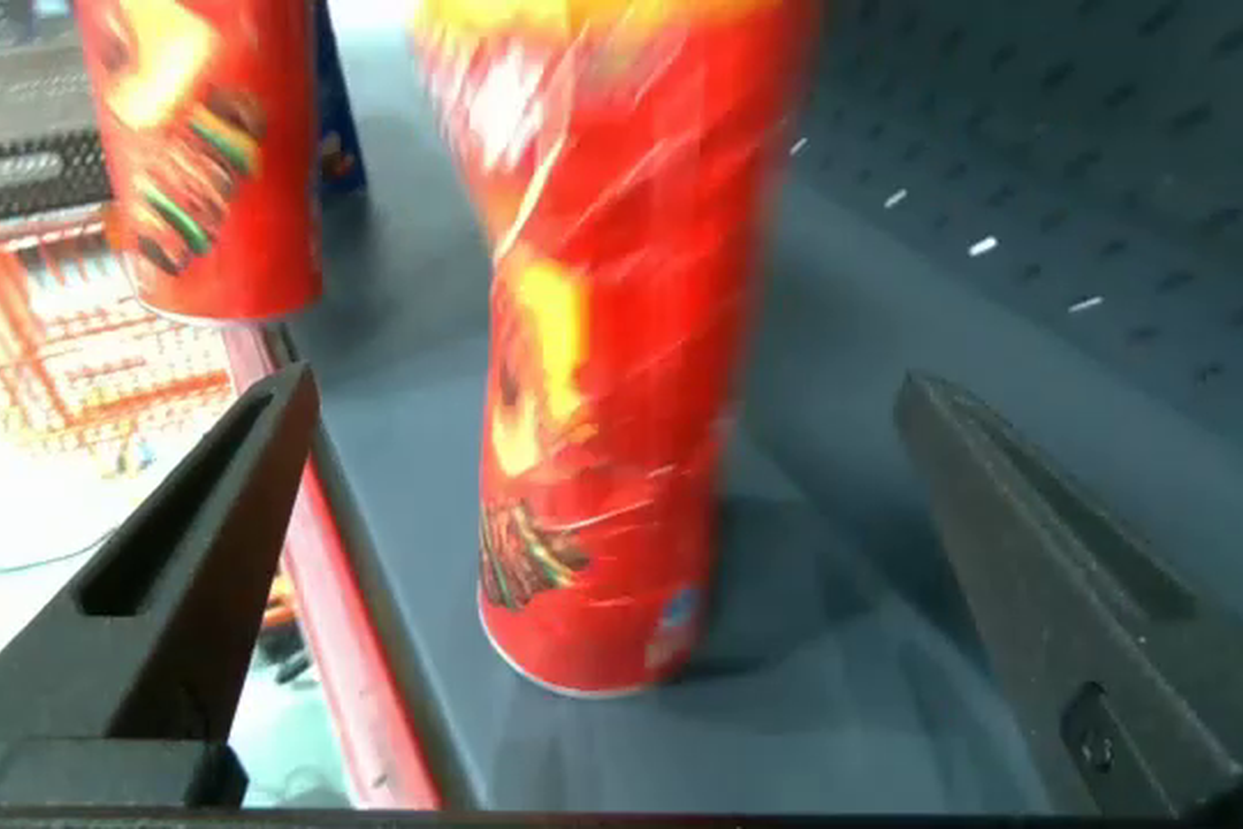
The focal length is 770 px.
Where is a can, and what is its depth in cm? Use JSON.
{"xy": [196, 61], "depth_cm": 21.5}
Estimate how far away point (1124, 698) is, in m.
0.07
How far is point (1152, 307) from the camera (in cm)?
27.8
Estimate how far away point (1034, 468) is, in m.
0.10
